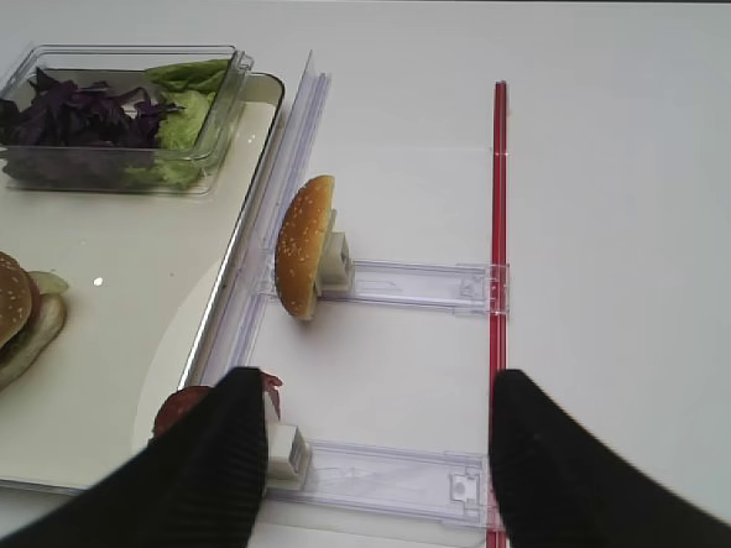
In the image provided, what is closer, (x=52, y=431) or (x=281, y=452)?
(x=281, y=452)

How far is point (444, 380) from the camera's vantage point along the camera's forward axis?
376 millimetres

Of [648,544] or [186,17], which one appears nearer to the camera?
[648,544]

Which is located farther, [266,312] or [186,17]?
[186,17]

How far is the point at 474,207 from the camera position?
457 mm

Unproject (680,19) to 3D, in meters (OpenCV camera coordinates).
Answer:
(0.309, -0.249, 0.579)

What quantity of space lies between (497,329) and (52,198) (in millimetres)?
366

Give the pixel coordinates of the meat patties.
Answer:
[192,405]

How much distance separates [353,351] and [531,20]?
0.406 m

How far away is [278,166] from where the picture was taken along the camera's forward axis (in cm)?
49.6

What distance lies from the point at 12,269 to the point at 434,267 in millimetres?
271

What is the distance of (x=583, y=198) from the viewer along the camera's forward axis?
45.4 centimetres

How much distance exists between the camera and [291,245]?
356mm

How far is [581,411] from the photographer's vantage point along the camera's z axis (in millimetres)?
358

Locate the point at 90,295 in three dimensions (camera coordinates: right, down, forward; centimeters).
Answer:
(-19.3, 1.4, 43.3)

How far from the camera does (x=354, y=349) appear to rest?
393mm

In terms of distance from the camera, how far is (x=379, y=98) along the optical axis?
54.2cm

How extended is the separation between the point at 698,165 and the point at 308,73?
34.6 cm
